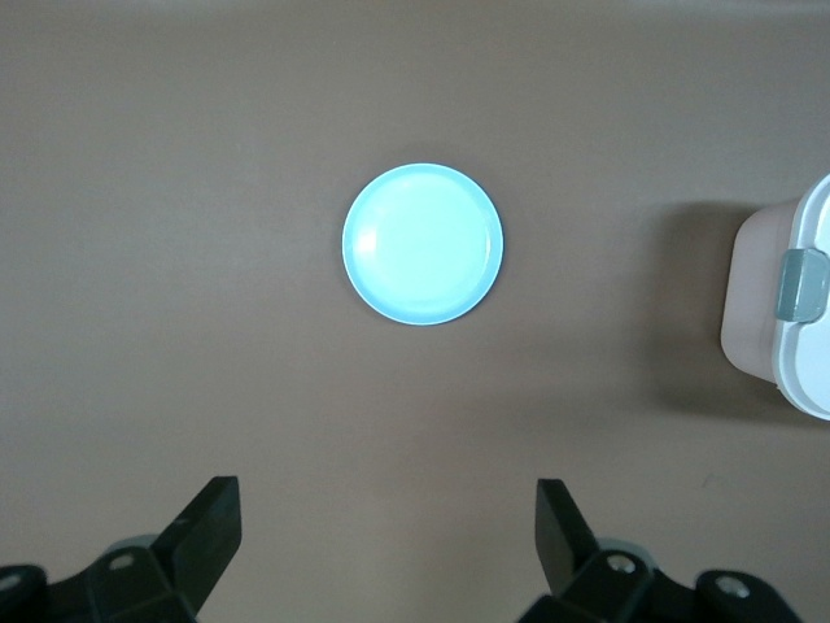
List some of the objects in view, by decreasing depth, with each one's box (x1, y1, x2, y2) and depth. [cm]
- light blue plate: [342, 164, 503, 326], 59.5 cm
- white plastic container: [721, 175, 830, 421], 46.6 cm

